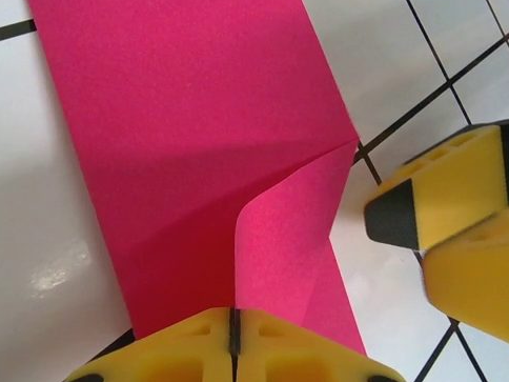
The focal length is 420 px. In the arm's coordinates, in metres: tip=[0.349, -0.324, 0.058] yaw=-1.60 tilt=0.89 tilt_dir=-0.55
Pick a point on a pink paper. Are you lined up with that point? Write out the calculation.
Pink paper: pixel (206, 117)
Going straight down, the gripper lands at: (161, 320)
Offset right in the image ≈ 0.014 m
Offset up in the image ≈ 0.071 m
Image right, in the arm's axes = (cos(yaw), sin(yaw)) = (cos(-1.60), sin(-1.60)) = (-0.029, -1.000)
Image up, in the arm's axes = (-sin(yaw), cos(yaw)) = (1.000, -0.029)
Move = offset right * image right + offset up * image up = 0.014 * (-0.029, -1.000) + 0.071 * (1.000, -0.029) = (0.071, -0.016) m
New position = tip + move = (0.349, -0.324) + (0.071, -0.016) = (0.420, -0.340) m
Distance to move = sqrt(0.071^2 + (-0.016)^2) = 0.073 m
Lined up (within 0.02 m)? 0.073 >= 0.02, so no
